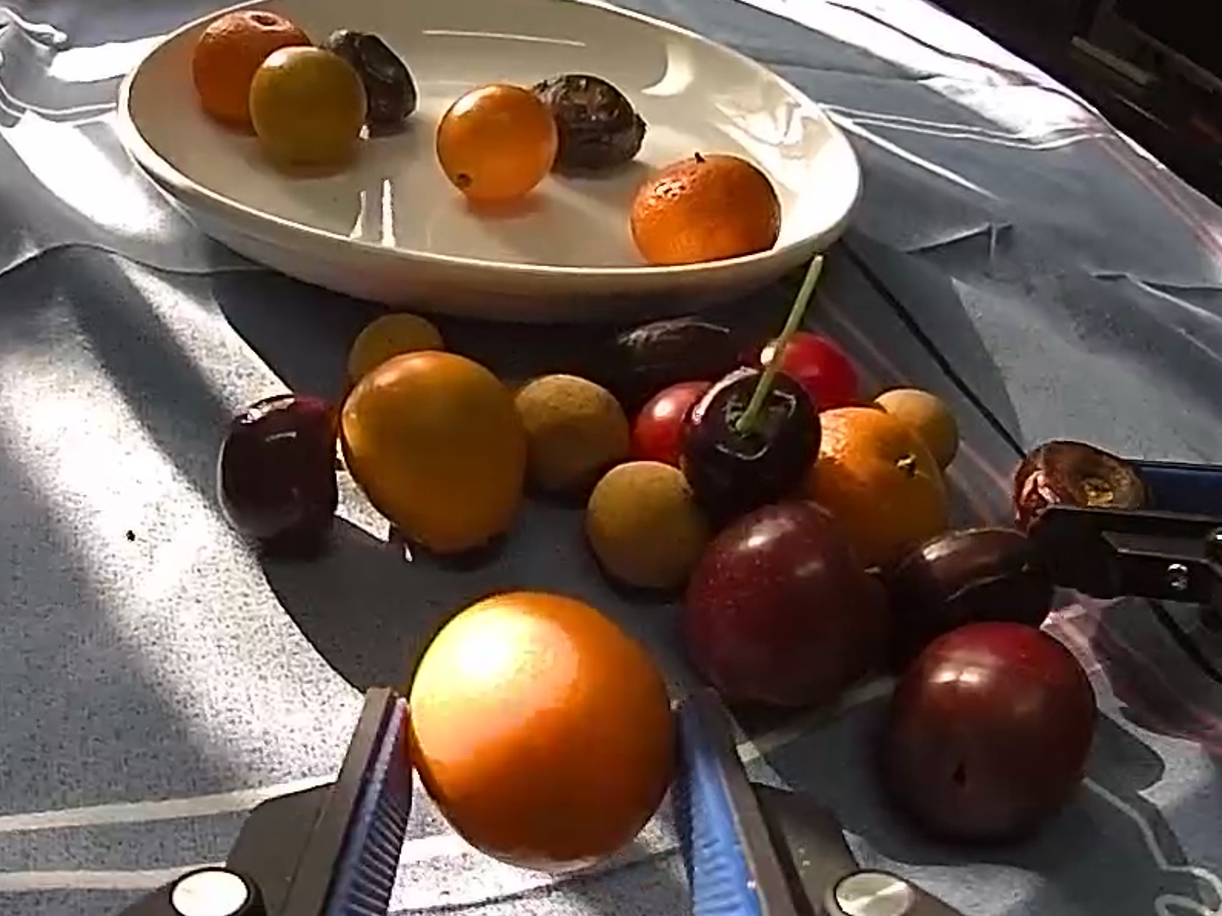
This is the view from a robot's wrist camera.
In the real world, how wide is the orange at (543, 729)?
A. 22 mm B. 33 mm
B. 33 mm
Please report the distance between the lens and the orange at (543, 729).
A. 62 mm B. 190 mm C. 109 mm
C. 109 mm
